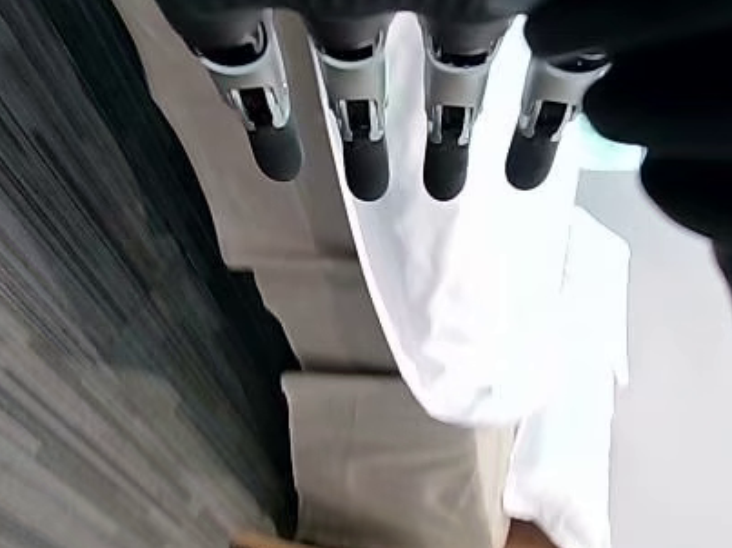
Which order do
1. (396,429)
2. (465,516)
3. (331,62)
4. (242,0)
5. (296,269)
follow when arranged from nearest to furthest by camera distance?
(242,0)
(331,62)
(296,269)
(396,429)
(465,516)

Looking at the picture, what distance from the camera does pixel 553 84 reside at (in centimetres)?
13.2

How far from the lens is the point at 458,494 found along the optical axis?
1.053 metres

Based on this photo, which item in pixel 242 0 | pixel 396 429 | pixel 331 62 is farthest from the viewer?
pixel 396 429

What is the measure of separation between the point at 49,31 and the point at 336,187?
459mm

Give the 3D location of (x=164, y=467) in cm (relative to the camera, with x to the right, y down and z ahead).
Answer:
(-36.1, 35.3, 107.1)

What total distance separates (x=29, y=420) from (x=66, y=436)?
6.8cm

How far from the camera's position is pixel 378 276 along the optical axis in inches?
25.69

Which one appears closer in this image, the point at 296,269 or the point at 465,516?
the point at 296,269

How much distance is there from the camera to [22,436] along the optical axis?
83.7 centimetres

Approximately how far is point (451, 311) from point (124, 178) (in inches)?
22.36

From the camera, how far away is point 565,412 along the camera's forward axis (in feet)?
4.346

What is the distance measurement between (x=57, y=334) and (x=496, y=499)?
33.21 inches

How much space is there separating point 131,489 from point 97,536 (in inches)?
3.33

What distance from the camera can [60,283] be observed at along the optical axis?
0.868 m

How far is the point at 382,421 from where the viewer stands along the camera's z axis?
95.0 cm

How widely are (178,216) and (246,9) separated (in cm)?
101.2

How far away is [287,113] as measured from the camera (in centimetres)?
15.2

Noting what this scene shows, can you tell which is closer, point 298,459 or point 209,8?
point 209,8

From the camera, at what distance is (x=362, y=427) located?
0.985m

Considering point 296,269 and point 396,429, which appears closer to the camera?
point 296,269

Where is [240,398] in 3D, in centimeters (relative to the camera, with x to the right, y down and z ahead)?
(-26.6, 27.0, 125.6)

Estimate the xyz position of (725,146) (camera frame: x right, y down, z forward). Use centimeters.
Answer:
(4.6, -1.6, 6.9)
